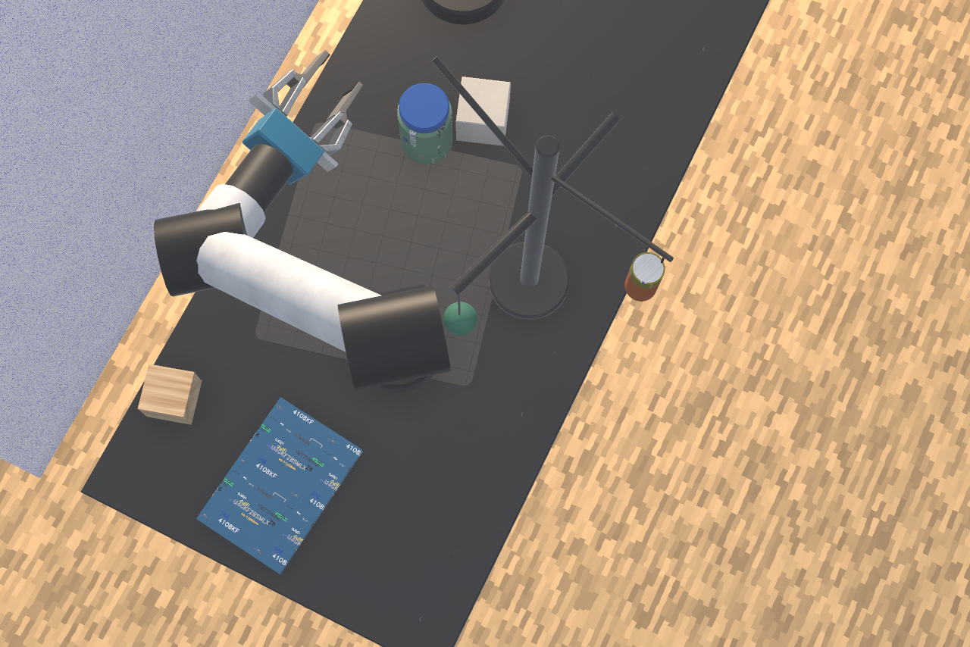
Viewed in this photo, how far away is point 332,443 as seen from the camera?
5.657ft

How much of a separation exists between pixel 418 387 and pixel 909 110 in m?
1.507

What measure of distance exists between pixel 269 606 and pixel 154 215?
74.8 cm

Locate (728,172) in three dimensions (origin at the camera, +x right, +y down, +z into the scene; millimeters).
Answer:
(488, -303, 2764)

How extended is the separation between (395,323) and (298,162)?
363 millimetres

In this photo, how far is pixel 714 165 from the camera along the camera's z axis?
9.079 feet

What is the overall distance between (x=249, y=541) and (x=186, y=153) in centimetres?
106.2

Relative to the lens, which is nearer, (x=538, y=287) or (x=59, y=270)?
(x=538, y=287)

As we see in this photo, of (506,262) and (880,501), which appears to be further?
(880,501)

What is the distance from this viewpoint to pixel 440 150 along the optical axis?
70.60 inches

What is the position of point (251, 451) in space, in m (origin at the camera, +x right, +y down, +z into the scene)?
(-0.290, 0.159, 1.721)

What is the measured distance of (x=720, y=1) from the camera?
190.0cm

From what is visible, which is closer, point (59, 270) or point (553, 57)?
point (553, 57)

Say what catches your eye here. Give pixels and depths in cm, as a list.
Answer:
- jar (425, 123): 172.1 cm
- book (280, 485): 171.0 cm

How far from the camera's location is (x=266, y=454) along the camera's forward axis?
1720mm

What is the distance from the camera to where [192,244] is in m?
1.503

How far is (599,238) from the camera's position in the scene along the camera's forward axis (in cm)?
180.9

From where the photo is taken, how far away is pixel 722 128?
2.788 m
